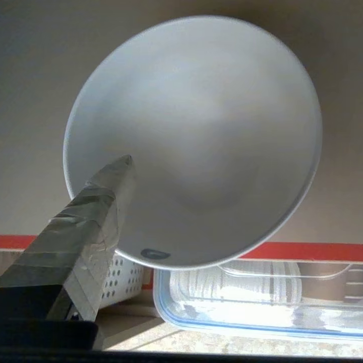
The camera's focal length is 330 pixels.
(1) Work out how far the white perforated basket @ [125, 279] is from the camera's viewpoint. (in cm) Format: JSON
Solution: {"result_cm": 56.4}
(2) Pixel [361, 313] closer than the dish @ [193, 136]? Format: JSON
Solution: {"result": false}
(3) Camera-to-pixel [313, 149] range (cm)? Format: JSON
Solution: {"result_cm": 13.5}
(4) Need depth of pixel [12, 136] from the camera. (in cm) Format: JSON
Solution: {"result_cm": 25.8}
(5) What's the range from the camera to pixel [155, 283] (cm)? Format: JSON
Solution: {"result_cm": 40.4}
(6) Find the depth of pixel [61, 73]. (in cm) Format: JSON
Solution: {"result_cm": 26.0}
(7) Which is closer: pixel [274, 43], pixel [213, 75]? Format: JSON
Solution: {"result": "pixel [274, 43]"}
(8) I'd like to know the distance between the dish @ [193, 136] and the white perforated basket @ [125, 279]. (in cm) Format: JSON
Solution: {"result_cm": 42.5}
